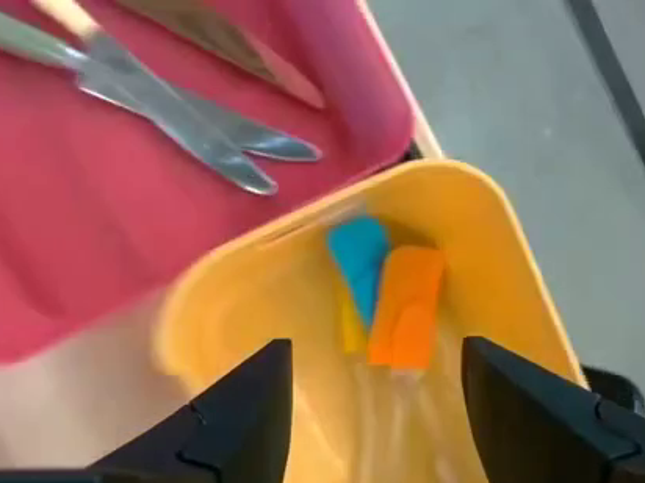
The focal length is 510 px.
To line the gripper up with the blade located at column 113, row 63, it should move 0.113 m to the left and 0.066 m up.
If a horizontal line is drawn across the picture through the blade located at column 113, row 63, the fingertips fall below it.
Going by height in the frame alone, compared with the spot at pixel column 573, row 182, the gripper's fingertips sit lower.
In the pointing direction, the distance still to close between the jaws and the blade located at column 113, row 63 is 0.153 m.
